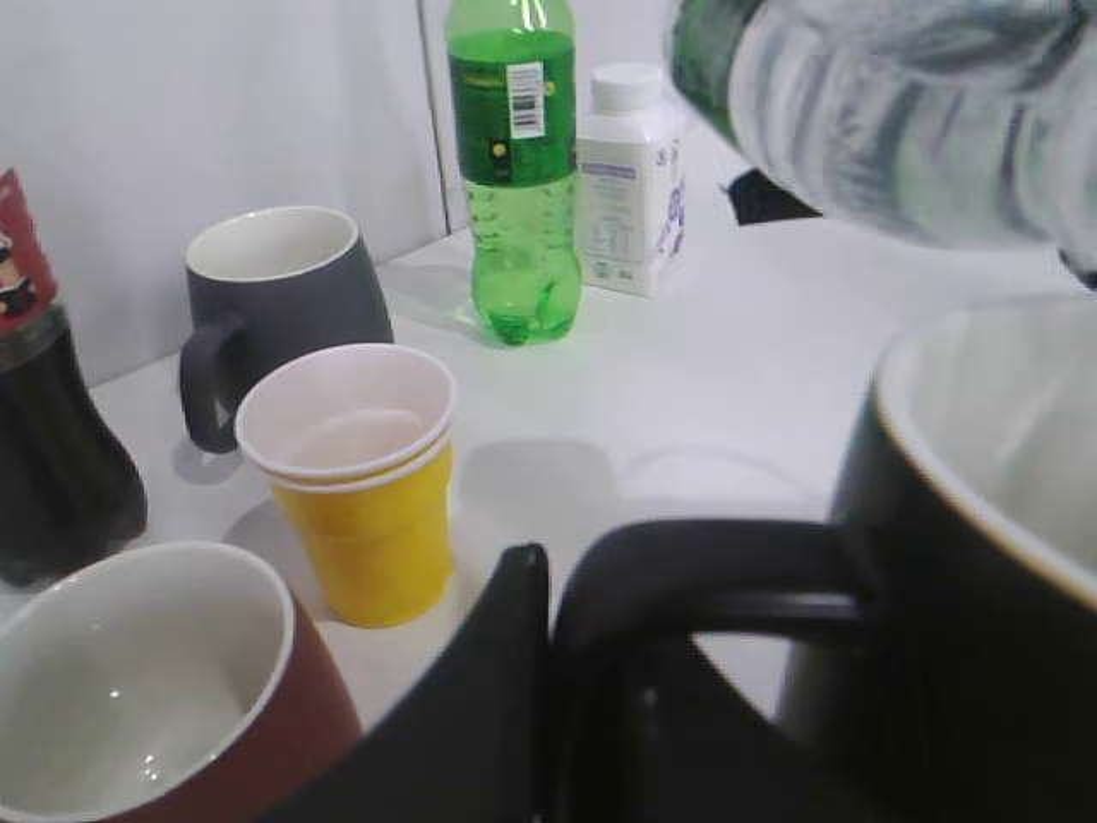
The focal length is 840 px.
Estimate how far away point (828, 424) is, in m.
0.409
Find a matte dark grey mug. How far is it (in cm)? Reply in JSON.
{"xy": [273, 309], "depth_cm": 37.1}
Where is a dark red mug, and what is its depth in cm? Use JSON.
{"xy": [153, 705], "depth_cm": 24.7}
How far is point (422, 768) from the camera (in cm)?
6.7
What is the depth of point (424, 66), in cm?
56.7
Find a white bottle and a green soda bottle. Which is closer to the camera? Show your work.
White bottle: pixel (628, 179), depth ≈ 50.5 cm
Green soda bottle: pixel (515, 165), depth ≈ 42.7 cm
Comparison: 42.7 < 50.5
Answer: green soda bottle
